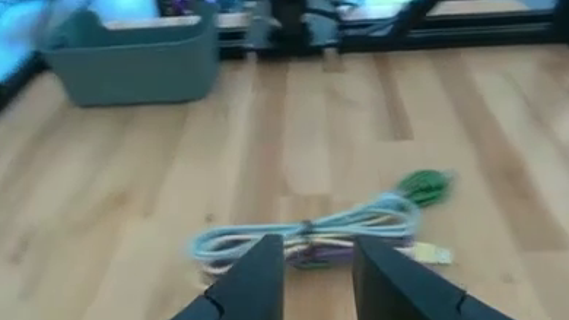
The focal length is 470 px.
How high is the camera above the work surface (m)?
It's 0.27 metres up.
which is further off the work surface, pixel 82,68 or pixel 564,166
Pixel 82,68 is higher.
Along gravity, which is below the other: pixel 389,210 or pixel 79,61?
It's pixel 389,210.
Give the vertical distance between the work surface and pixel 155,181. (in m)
Its height is 0.00 metres.
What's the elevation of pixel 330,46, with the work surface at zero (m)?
It's 0.02 metres up.
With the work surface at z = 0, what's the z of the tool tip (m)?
I'd estimate 0.19 metres.
